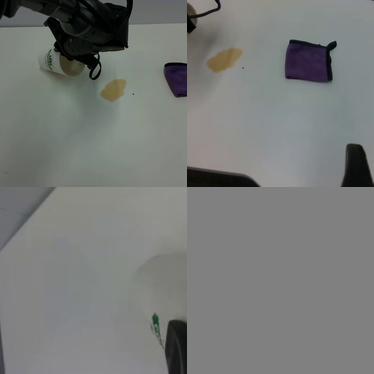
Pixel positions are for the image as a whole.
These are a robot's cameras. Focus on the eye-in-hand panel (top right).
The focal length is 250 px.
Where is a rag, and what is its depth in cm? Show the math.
Position in the image: (307, 62)
Opposite edges: (285, 58), (331, 62)
Apparent size = sqrt((331 - 285)**2 + (62 - 58)**2) = 46 px
True size ~ 11.1 cm
Distance = focal length * true size / apparent size = 250 * 11.1 / 46 = 60.3 cm
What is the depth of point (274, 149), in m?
0.490
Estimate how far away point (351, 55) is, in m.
0.646
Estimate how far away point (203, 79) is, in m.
0.568
